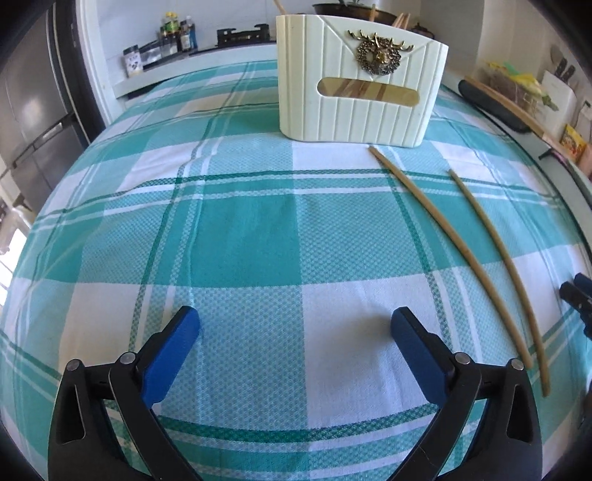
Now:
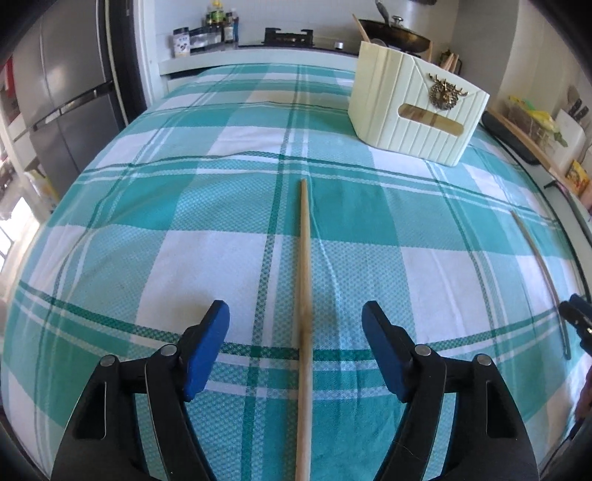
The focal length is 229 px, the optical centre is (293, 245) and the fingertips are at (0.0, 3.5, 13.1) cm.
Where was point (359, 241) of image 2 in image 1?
[239, 284]
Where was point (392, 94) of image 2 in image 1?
[304, 68]
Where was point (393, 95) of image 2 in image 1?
[306, 69]
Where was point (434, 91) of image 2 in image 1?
[362, 52]
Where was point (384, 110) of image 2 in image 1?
[300, 91]
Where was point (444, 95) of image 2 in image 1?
[377, 54]
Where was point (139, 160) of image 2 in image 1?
[71, 204]
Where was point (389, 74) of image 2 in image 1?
[294, 43]
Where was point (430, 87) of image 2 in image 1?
[354, 48]
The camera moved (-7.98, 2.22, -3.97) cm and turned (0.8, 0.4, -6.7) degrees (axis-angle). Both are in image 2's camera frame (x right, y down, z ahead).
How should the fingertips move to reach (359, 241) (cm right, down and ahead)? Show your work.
Same point in image 1: (239, 284)
Lens distortion: small
Without the rotation = (239, 284) rotated by (-0.8, -0.4, 6.7) degrees = (233, 281)
Shift in x = 233 - 359 = -126 px
Pixels from centre = 233 - 293 = -60 px
Depth = (focal length * move right - pixels from centre * move ahead) / shift = (229 * (-7.98) - (-60) * (-3.97)) / (-126) = (-1827.42 - 238.2) / (-126) = -2065.62 / (-126) = 16.4 cm
Right of the camera = (x - centre x) * depth / focal length = (359 - 293) * 16.4 / 229 = 4.7 cm
Down from the camera = (y - centre y) * depth / focal length = (241 - 245) * 16.4 / 229 = -0.3 cm
From the fingertips = (right, down, depth) - fingertips = (4.7, -0.3, 16.4) - (0.0, 3.5, 13.1) = (4.7, -3.8, 3.3) cm
Between the fingers? no
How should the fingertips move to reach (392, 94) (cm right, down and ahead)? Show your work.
Same point in image 1: (304, 68)
Lens distortion: too large to triangulate
Estimated depth ≈ 18.6 cm
Right of the camera ≈ 10.4 cm
Down from the camera ≈ -15.8 cm
From the fingertips = (right, down, depth) - fingertips = (10.4, -15.8, 18.6) - (0.0, 3.5, 13.1) = (10.4, -19.3, 5.5) cm
Between the fingers? no
